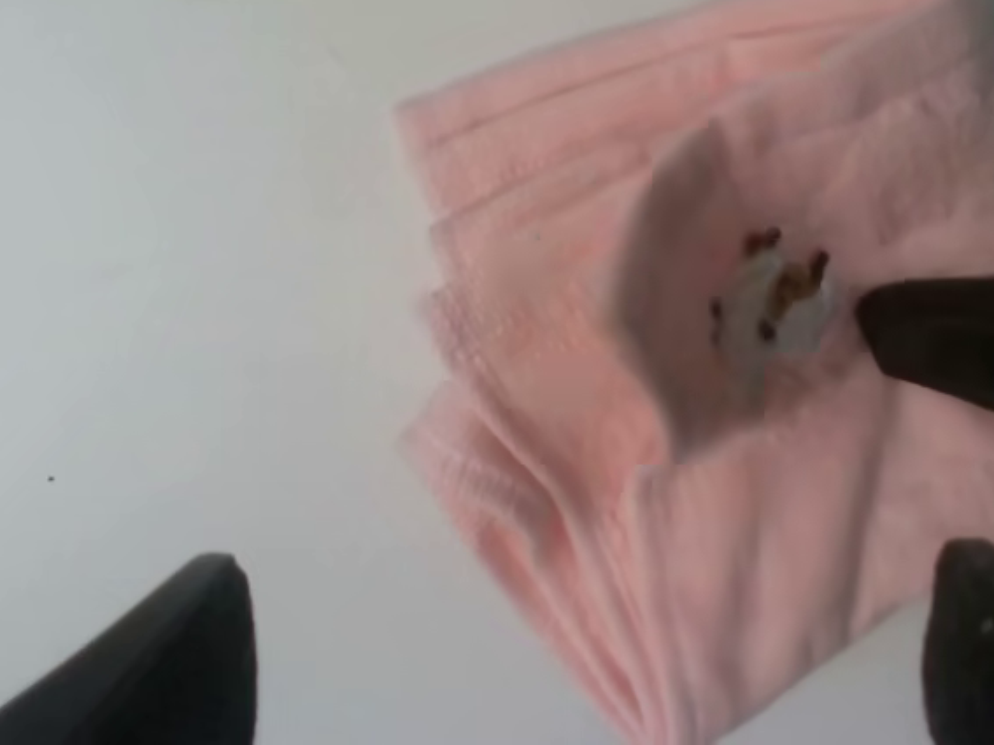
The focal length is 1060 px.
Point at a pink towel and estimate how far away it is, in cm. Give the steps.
Position in the image: (679, 428)
Edge pixels: (671, 16), (781, 692)
Size in pixels = sqrt((781 - 671)^2 + (692 - 16)^2) = 685 px
True size: about 14.7 cm
Depth = focal length * true size / size in pixels = 1060 * 14.7 / 685 = 22.7 cm
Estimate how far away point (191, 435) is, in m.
0.25
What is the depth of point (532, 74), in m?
0.23
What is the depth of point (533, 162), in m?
0.24
